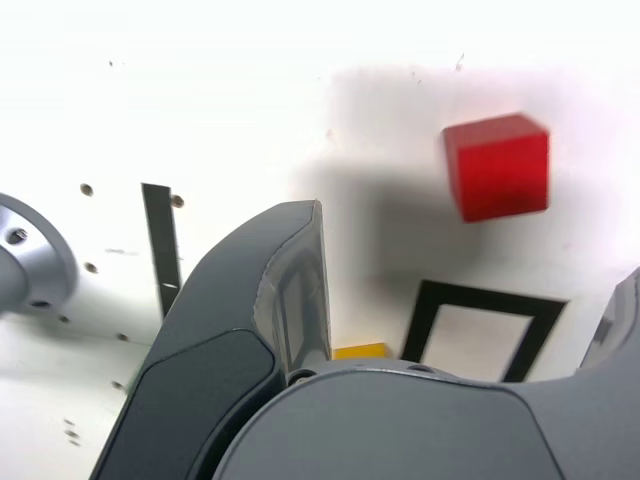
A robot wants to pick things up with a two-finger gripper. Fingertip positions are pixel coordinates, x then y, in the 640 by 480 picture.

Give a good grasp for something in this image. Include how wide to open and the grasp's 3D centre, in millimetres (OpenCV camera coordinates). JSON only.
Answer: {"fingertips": [[428, 171], [551, 149]], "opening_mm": 62, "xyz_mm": [91, -42, 207]}

